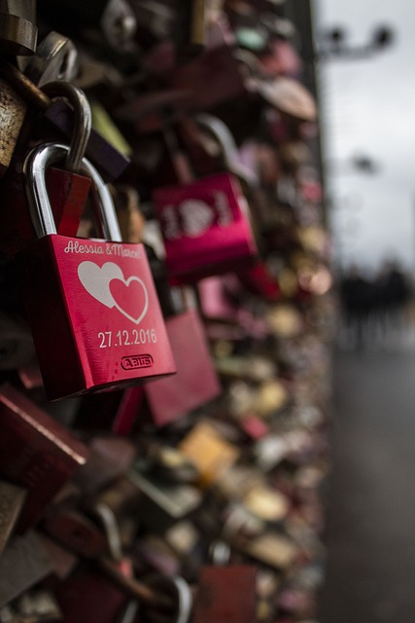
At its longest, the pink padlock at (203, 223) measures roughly 2 in.
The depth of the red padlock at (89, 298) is 10 in.
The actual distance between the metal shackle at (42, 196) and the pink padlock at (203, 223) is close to 4 in.
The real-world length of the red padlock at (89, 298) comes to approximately 3 in.
